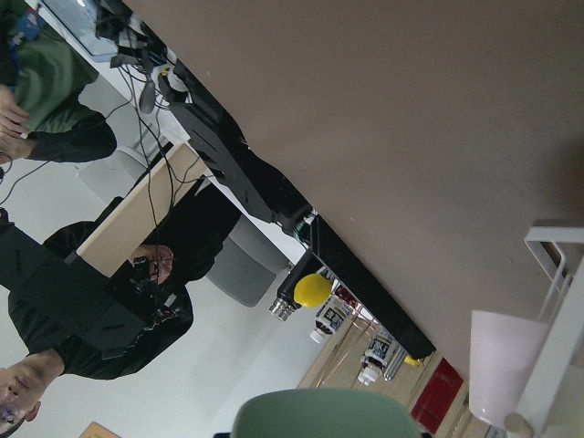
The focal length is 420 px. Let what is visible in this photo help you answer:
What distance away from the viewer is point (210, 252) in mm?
1705

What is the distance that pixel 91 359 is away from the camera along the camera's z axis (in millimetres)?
1497

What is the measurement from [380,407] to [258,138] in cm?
46.0

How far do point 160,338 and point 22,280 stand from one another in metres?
0.738

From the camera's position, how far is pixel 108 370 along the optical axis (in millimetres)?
1556

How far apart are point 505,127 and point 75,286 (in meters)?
1.040

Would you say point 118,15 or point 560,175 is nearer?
point 560,175

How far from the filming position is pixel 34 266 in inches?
39.75

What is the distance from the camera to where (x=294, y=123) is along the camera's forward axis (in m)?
0.498

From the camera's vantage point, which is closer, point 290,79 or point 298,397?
point 298,397

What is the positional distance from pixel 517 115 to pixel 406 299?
48.6 centimetres

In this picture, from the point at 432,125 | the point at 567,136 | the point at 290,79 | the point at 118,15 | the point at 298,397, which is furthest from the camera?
the point at 118,15

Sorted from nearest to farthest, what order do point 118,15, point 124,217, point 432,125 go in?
point 432,125, point 118,15, point 124,217

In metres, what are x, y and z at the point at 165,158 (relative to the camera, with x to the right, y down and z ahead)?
(-0.342, -0.171, 1.146)

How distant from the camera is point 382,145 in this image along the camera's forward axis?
42.6cm

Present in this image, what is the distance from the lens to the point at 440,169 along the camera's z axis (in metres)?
0.400

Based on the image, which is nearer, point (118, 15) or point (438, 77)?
point (438, 77)

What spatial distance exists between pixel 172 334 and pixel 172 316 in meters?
0.421

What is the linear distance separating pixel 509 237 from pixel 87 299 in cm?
98.7

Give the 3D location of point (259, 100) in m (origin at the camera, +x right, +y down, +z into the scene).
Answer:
(-0.039, -0.144, 0.505)

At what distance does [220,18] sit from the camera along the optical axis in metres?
0.422

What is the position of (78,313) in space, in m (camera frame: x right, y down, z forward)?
(-0.531, 0.228, 1.049)

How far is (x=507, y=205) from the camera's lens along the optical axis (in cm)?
38.2
